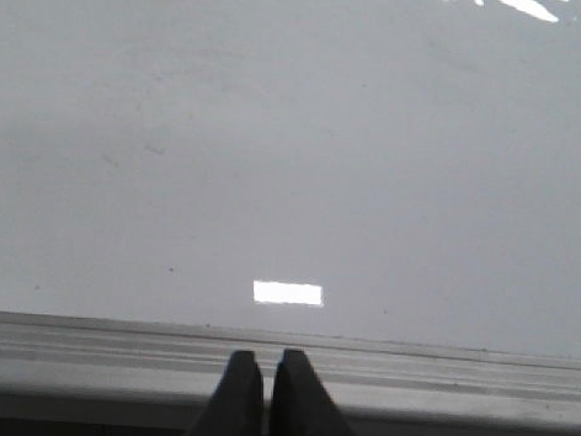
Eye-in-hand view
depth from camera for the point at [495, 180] Around 0.18 meters.
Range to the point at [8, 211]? Close to 0.16 meters.
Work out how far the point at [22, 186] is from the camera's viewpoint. 0.17 meters from the camera.
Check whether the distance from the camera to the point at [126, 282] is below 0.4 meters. Yes
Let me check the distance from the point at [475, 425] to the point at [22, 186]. They're about 0.14 meters apart.
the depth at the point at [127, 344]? It's about 0.16 meters away.
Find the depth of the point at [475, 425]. Somewhere near 0.17 meters.
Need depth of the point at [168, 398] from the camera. It's 0.16 meters away.
